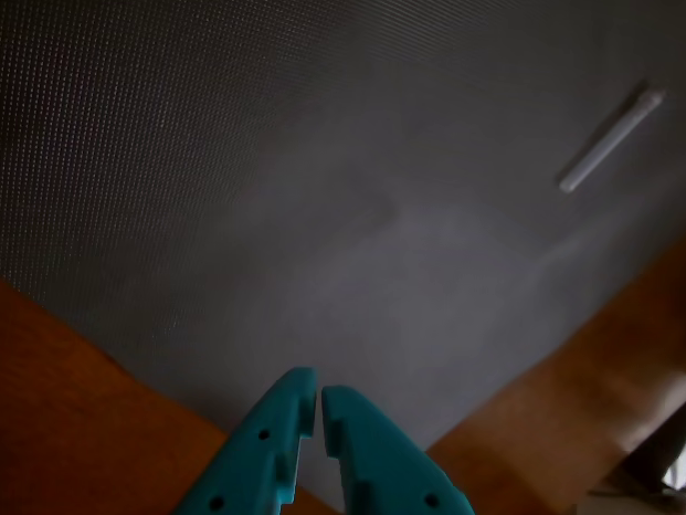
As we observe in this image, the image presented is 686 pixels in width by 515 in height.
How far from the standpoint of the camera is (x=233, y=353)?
0.214 meters

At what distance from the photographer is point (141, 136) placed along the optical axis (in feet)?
0.500

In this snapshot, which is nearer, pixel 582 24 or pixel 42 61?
pixel 42 61

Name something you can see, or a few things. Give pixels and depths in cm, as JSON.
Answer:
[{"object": "tube", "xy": [612, 138], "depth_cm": 24.5}]

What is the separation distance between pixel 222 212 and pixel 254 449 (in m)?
0.090

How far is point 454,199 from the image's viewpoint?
0.222 m

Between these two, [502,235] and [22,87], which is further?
[502,235]

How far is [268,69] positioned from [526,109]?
0.104 metres

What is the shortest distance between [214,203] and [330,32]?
60mm

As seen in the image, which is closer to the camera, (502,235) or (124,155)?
(124,155)

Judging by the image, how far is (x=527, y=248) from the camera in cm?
26.1

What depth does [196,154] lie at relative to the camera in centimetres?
16.3

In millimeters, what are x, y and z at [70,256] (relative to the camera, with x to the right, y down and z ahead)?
(-81, 0, 161)

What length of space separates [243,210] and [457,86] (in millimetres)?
80

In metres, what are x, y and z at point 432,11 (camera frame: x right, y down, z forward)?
(0.026, -0.075, 0.170)

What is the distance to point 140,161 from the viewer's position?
15.6 centimetres

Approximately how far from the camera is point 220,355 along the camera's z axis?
0.693 ft

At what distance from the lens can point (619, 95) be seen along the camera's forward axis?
0.231m
